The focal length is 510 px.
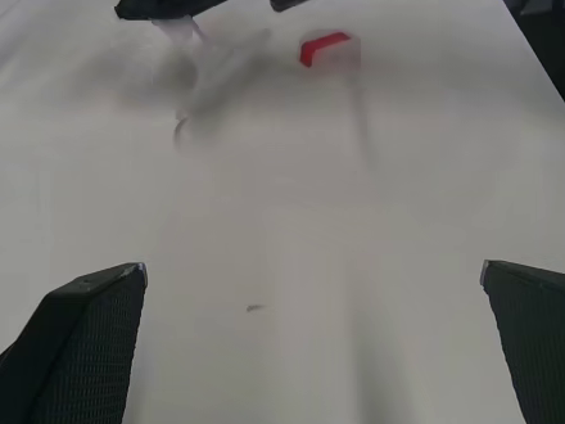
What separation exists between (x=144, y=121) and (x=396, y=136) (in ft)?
0.438

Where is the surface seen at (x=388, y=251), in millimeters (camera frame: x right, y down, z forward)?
(43, 16, 207)

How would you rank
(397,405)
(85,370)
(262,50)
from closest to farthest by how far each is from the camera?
1. (85,370)
2. (397,405)
3. (262,50)

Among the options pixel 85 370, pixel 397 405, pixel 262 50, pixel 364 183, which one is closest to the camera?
pixel 85 370

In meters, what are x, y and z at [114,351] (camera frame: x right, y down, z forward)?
(-0.028, 0.023, 0.083)

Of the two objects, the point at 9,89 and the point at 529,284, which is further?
the point at 9,89

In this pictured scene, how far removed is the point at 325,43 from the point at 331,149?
0.388 ft

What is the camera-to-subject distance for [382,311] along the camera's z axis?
0.184 metres

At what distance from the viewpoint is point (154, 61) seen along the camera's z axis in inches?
12.75

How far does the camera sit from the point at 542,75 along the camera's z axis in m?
0.320

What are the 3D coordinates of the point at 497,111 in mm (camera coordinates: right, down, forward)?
(120, -57, 288)

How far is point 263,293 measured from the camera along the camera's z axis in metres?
0.189

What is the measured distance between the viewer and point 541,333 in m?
0.083

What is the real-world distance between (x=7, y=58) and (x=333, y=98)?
21.6cm

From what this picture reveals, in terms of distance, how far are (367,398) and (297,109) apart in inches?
6.72

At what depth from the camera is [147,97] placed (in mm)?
292

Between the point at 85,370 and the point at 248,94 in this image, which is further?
the point at 248,94

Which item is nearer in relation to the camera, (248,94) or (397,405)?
(397,405)

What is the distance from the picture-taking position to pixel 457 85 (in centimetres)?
30.7

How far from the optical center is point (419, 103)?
0.290 metres

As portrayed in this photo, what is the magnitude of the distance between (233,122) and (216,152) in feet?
0.087

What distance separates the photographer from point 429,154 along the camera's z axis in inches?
10.08

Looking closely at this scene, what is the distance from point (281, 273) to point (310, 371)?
0.044 meters
